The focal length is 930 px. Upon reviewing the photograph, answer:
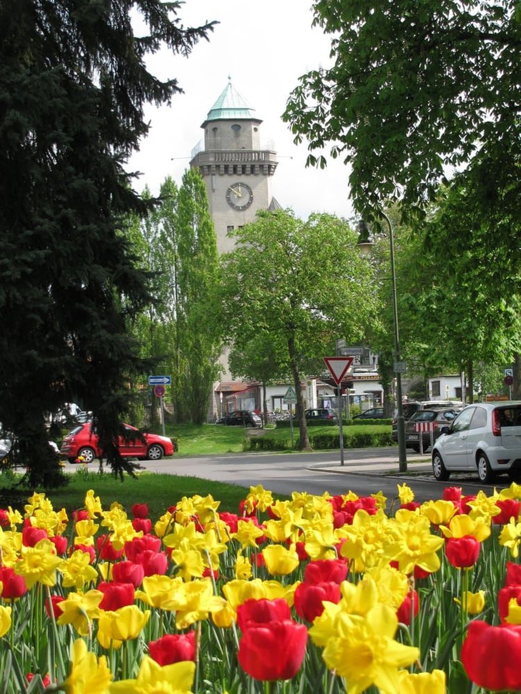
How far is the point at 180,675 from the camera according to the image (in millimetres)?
1305

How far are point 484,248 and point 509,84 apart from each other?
303 centimetres

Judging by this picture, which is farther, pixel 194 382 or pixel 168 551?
pixel 194 382

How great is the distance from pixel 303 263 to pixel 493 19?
1022 inches

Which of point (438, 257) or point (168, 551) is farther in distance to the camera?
point (438, 257)

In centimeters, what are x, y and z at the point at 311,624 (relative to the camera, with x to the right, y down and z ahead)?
(14, 74, 248)

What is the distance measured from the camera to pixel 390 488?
18.6 meters

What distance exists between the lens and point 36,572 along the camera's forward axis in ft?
8.88

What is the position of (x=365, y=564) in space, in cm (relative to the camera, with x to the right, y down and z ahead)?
(31, 64, 274)

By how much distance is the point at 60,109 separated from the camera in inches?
502

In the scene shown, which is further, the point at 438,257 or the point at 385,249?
the point at 385,249

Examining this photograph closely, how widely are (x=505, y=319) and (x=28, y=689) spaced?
22283 millimetres

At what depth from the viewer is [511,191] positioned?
52.2ft

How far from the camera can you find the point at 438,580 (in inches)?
144

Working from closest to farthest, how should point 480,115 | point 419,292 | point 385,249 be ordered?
point 480,115
point 419,292
point 385,249

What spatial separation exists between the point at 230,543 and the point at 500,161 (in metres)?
12.7

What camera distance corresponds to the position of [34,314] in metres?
12.3

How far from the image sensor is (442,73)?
1512cm

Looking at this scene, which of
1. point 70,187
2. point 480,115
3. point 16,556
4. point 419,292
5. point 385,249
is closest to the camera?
point 16,556

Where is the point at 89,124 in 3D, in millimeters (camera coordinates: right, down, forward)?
(-2461, -3205, 13422)

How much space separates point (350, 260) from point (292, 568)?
130 ft

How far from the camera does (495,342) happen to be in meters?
28.1

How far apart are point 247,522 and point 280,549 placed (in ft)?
2.60
